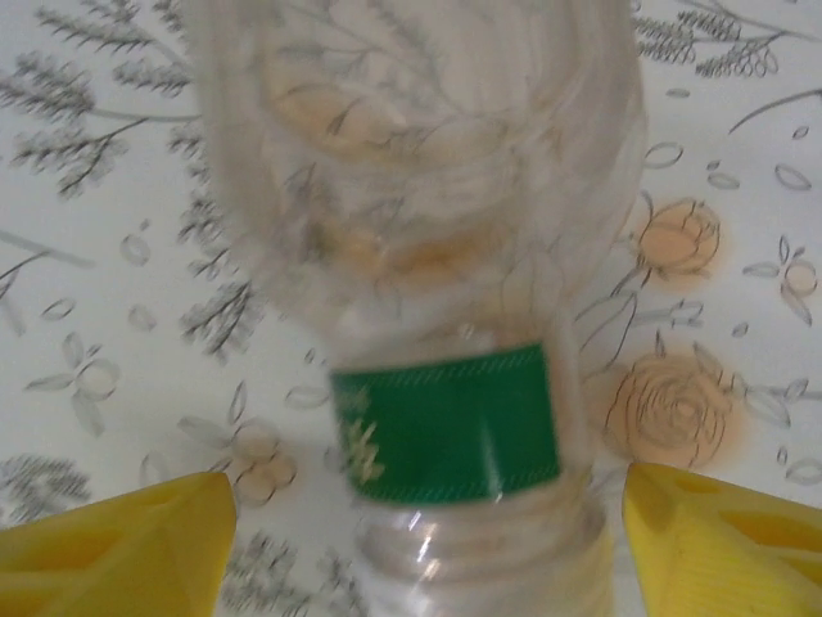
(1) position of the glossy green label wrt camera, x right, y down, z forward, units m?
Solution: (0.004, 0.016, 0.065)
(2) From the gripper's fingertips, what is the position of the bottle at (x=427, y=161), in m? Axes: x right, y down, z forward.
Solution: (0.001, -0.067, 0.017)
